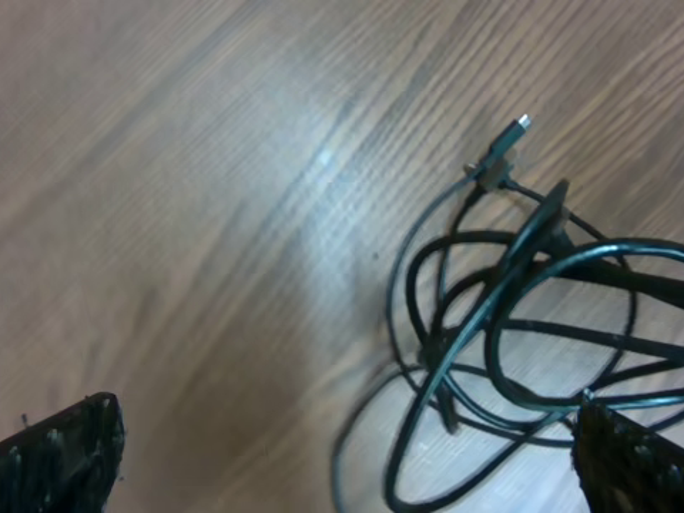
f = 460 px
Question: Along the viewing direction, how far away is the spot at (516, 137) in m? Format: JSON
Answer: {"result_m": 0.322}

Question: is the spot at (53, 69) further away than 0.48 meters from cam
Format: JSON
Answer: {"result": false}

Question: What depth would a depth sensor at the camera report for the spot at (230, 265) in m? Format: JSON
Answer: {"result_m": 0.306}

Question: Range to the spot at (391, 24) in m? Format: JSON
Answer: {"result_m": 0.316}

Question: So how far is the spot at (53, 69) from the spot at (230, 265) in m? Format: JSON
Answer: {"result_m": 0.167}

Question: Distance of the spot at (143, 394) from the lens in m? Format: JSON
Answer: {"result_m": 0.300}

